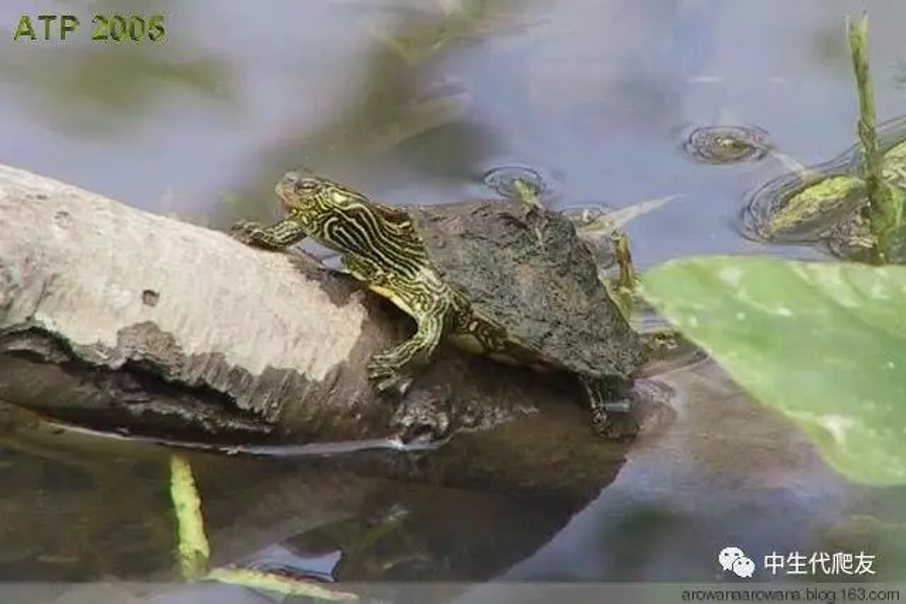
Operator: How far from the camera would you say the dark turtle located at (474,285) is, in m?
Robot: 0.898 m
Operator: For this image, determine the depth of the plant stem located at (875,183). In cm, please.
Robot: 89.8 cm
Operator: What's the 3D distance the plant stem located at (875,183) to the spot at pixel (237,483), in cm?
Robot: 31.4 cm
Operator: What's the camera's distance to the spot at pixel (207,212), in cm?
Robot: 107.5 cm
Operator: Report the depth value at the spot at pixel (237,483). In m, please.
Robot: 0.903 m
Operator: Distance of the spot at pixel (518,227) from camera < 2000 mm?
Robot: yes
